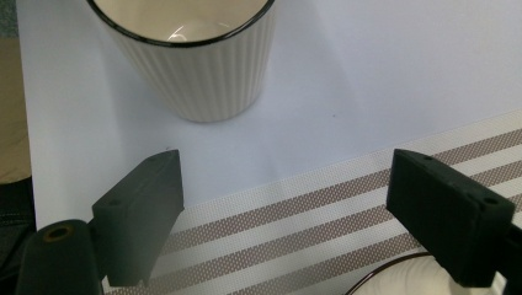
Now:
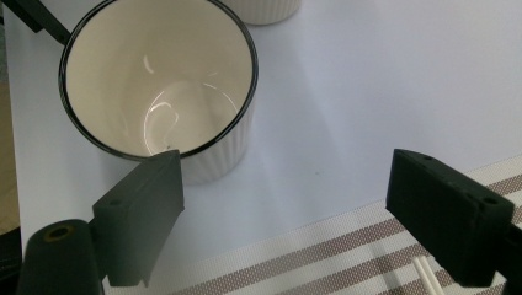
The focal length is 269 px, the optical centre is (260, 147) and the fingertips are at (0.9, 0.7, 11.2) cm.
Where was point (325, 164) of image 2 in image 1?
[338, 108]
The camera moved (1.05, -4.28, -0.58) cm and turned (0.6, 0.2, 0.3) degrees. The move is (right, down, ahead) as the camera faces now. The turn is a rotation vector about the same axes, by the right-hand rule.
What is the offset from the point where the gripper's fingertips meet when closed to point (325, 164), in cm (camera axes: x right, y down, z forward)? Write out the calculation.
Same point in image 1: (338, 108)
Lens distortion: small
Without the rotation = (338, 108) rotated by (-0.6, -0.2, -0.3) degrees = (337, 111)
Disparity in y = 111 − 164 = -53 px
Pixels from centre = 111 − 147 = -36 px
Depth = (focal length × move down − pixels from centre × move ahead) ÷ disparity = (269 × (-4.28) − (-36) × (-0.58)) ÷ (-53) = (-1151.32 − 20.88) ÷ (-53) = -1172.2 ÷ (-53) = 22.1 cm
Right of the camera = (x − centre x) × depth ÷ focal length = (325 − 260) × 22.1 ÷ 269 = 5.3 cm
Down from the camera = (y − centre y) × depth ÷ focal length = (164 − 147) × 22.1 ÷ 269 = 1.4 cm
Offset = (right, down, depth) − fingertips = (5.3, 1.4, 22.1) − (0.9, 0.7, 11.2) = (4.4, 0.7, 10.9) cm
Between the fingers? no
